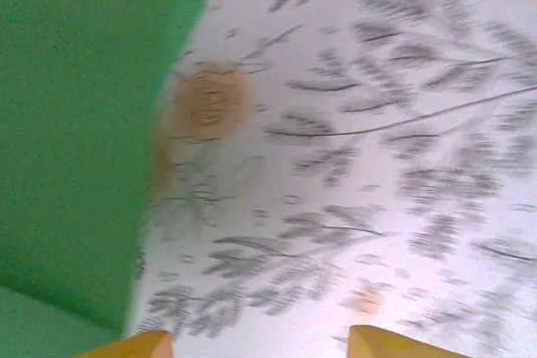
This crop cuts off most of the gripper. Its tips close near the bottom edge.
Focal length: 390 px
In the wrist view, the vertical jog that puts the tool tip in line with the green paper near (59, 143) is 2.6 centimetres up.
Looking down the gripper's axis, the fingertips are behind the green paper near (59, 143) by 8.0 centimetres.
To grasp the green paper near (59, 143), the jaws have to slide left.
